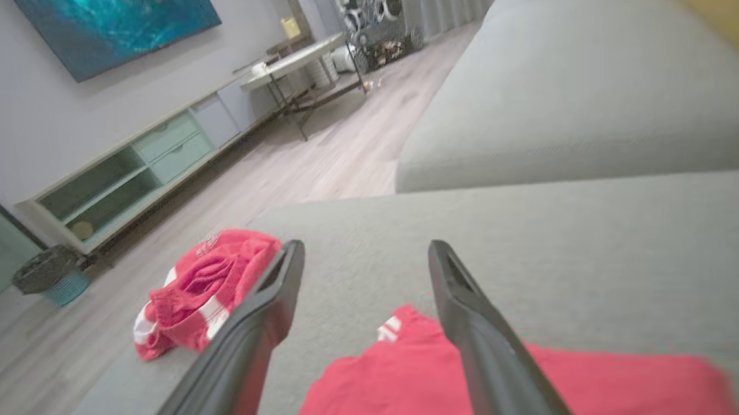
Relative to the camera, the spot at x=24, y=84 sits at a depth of 159 cm.
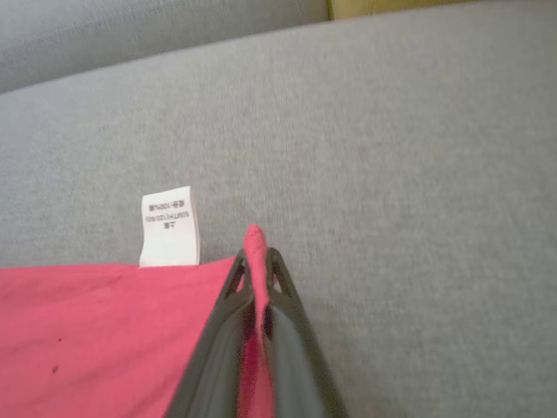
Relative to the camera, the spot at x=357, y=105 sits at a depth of 18 cm.
